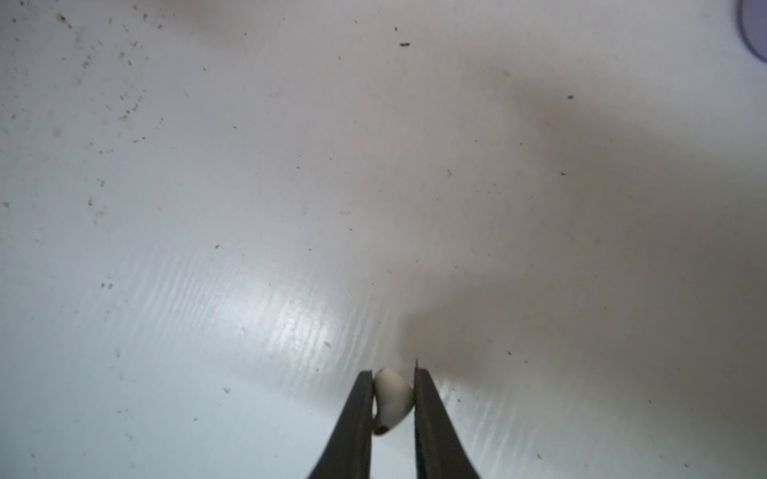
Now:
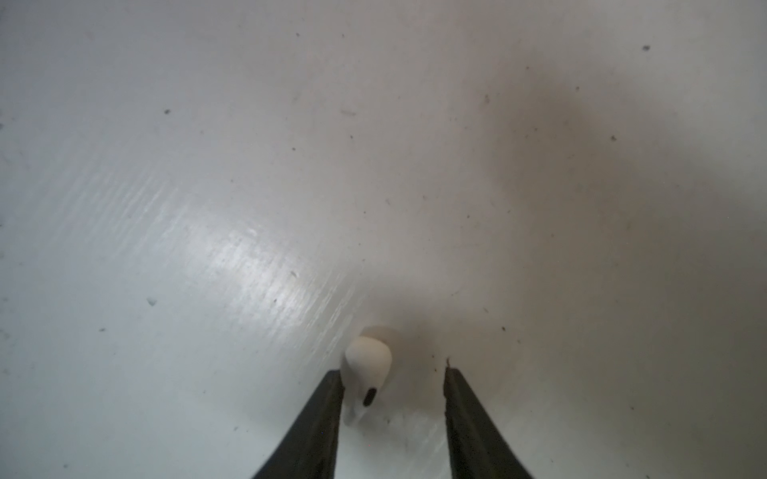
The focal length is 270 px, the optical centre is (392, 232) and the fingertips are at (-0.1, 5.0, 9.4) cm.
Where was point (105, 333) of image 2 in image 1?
[197, 422]
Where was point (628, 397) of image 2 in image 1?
[642, 391]
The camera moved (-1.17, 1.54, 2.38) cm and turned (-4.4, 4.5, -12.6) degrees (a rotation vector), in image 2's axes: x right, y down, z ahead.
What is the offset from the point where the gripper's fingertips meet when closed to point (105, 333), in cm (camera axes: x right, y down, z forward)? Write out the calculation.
In image 1: (197, 422)
Lens distortion: small
Without the rotation = (197, 422) rotated by (4.4, -4.5, 12.6) degrees = (136, 355)
Disparity in x = 136 - 105 = 31 px
Pixels from centre = 136 - 392 = -256 px
Depth = (focal length * move right - pixels from centre * move ahead) / disparity = (270 * (-1.17) - (-256) * 2.38) / 31 = (-315.9 - (-609.28)) / 31 = 293.38 / 31 = 9.5 cm
Right of the camera ~ -10.2 cm
Down from the camera ~ 3.3 cm
From the fingertips = (right, down, depth) - fingertips = (-10.2, 3.3, 9.5) - (-0.1, 5.0, 9.4) = (-10.1, -1.7, 0.1) cm
Between the fingers? no
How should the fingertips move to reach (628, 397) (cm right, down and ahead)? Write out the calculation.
In image 1: (642, 391)
Lens distortion: small
Without the rotation = (642, 391) rotated by (4.4, -4.5, 12.6) degrees = (562, 399)
Disparity in x = 562 - 628 = -66 px
Pixels from centre = 562 - 392 = 170 px
Depth = (focal length * move right - pixels from centre * move ahead) / disparity = (270 * (-1.17) - 170 * 2.38) / (-66) = (-315.9 - 404.6) / (-66) = -720.5 / (-66) = 10.9 cm
Right of the camera ~ 9.5 cm
Down from the camera ~ 6.3 cm
From the fingertips = (right, down, depth) - fingertips = (9.5, 6.3, 10.9) - (-0.1, 5.0, 9.4) = (9.6, 1.3, 1.5) cm
Between the fingers? no
